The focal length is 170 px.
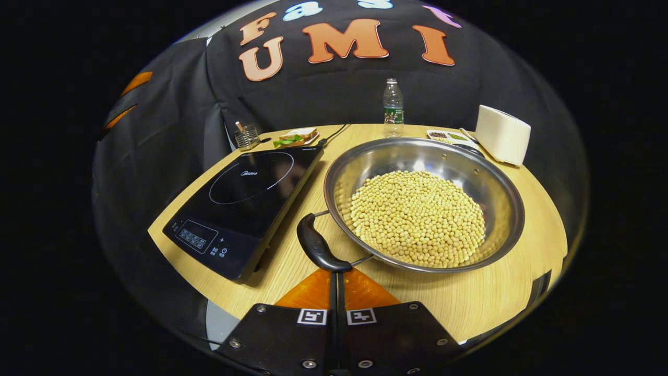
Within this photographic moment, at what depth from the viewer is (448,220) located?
18.9 cm

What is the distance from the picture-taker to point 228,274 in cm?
12.9

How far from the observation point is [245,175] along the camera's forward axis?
11.70 inches

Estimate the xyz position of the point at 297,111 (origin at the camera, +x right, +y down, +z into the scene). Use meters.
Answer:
(-0.191, -0.457, 0.733)

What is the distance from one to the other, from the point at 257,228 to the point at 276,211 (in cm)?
3.6

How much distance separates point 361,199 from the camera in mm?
249

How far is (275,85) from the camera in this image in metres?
0.632

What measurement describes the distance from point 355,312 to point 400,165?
0.940ft

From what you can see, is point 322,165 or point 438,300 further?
point 322,165

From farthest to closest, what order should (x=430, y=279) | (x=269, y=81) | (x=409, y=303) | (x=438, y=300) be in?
(x=269, y=81), (x=430, y=279), (x=438, y=300), (x=409, y=303)

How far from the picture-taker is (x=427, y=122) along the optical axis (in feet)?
2.017

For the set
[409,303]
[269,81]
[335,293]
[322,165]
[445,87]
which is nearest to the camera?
[409,303]

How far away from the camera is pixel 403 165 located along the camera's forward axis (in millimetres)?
295

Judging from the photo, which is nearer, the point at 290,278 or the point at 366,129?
the point at 290,278

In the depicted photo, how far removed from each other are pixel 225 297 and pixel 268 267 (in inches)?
3.30

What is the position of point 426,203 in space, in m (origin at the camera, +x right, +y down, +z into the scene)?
(0.137, 0.020, 0.223)

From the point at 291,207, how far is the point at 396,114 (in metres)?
0.401

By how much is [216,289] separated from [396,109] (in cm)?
59.0

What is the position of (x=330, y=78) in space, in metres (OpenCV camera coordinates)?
(-0.023, -0.575, 0.579)

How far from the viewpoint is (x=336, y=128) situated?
61.3cm

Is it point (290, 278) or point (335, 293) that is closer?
point (335, 293)

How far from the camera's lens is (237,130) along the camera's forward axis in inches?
20.07

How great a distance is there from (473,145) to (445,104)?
0.336 metres
